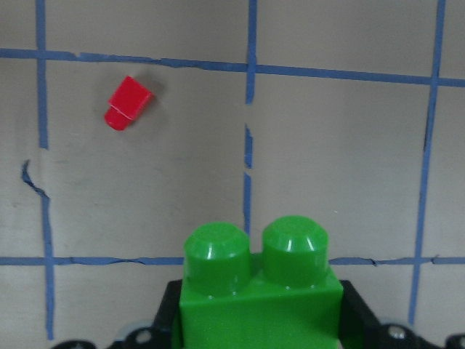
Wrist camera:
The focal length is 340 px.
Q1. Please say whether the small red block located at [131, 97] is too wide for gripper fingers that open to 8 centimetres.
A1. no

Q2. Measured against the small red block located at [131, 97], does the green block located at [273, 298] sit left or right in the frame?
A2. right

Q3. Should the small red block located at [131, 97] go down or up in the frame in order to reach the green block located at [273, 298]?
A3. down

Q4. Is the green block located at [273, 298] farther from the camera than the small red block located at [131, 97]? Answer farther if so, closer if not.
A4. closer

